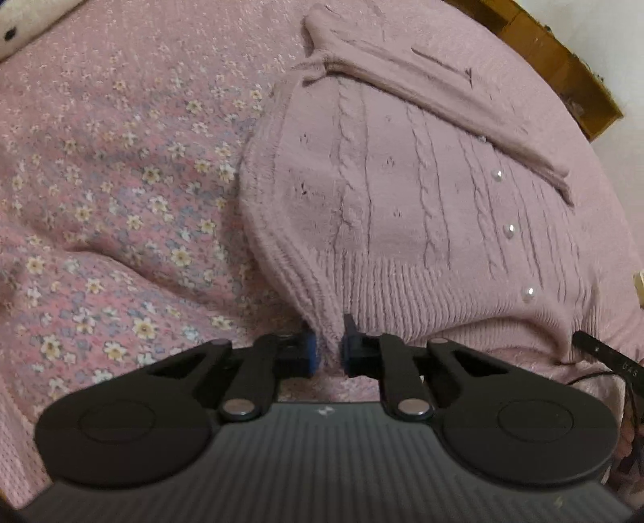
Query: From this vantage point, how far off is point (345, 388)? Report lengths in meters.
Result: 0.155 meters.
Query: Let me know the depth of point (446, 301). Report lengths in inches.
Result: 6.9 inches.
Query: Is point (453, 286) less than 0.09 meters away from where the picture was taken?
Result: Nope.
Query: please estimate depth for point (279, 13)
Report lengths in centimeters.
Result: 29.6 centimeters.
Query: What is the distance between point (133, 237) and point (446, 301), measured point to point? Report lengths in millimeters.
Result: 185 millimeters.
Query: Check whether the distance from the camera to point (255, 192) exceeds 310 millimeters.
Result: Nope.
